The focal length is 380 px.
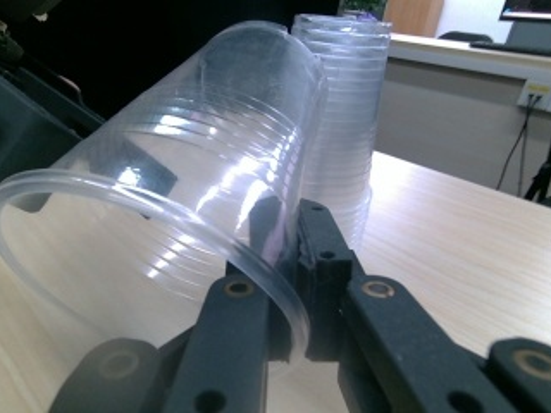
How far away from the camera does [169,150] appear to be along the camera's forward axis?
0.083 metres

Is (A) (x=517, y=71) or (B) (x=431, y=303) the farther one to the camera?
(A) (x=517, y=71)

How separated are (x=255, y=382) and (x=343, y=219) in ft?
0.571

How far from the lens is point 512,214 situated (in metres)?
0.435

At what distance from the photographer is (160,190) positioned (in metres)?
0.073

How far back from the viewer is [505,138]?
53.96 inches

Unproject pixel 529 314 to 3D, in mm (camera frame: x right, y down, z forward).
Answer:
(188, 80, 289)

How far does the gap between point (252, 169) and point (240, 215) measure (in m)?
0.016

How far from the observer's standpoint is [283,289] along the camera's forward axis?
7.5 cm

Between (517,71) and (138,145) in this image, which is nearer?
(138,145)

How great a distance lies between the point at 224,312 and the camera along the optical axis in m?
0.065

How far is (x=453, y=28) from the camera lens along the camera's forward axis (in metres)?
2.136

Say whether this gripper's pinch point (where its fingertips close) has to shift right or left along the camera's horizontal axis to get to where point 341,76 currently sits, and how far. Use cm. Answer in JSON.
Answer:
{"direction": "right", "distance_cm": 3.0}

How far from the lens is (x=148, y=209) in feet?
0.228

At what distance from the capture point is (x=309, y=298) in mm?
81

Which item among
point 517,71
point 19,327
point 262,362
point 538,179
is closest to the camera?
point 262,362

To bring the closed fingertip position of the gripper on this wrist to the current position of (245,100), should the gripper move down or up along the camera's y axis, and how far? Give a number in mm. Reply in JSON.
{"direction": "up", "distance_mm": 39}

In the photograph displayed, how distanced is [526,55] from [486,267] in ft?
4.312

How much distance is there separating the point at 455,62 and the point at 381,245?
1.309 meters

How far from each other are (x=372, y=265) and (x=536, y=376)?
272 millimetres

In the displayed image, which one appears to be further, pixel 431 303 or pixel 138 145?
pixel 431 303

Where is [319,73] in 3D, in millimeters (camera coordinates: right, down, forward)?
(21, -64, 181)

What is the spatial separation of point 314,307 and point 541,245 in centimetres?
39.2

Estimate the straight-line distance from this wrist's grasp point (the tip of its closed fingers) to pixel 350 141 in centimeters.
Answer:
10.2

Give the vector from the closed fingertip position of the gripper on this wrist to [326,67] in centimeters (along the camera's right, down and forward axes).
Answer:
(2.3, -7.4, 7.2)

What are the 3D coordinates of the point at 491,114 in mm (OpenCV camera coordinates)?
(768, -329, 1377)

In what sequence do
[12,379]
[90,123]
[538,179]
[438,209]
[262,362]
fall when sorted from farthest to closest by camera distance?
[538,179] > [438,209] > [12,379] > [90,123] > [262,362]
